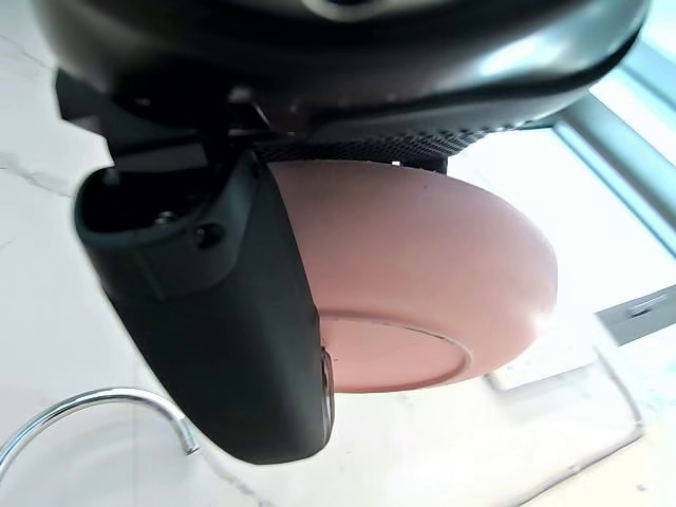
camera to the surface at 304,255 distance pls
approx. 8.8 cm

please estimate depth for the surface at 494,224
approx. 9.2 cm

From where this photo was taken, how far away is the surface at 656,405?
approx. 64.4 cm

If I drew a straight line from the surface at 608,385 to the surface at 371,396, how long would it be?
approx. 50.0 cm

closest to cam between the surface at 608,385 and the surface at 646,170?
the surface at 608,385

Verify: the surface at 371,396 has smaller depth from the camera than the surface at 265,371. Reply YES or NO.
NO

